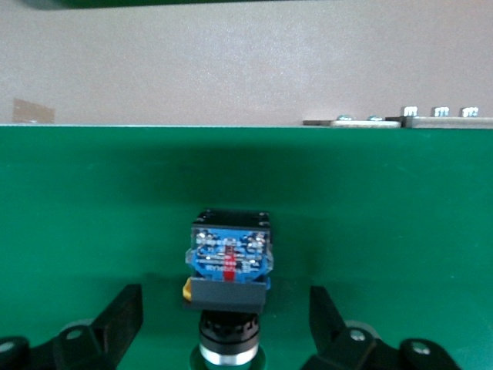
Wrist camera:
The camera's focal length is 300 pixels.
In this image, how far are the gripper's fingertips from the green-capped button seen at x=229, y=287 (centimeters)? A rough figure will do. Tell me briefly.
Estimated at 5 centimetres.
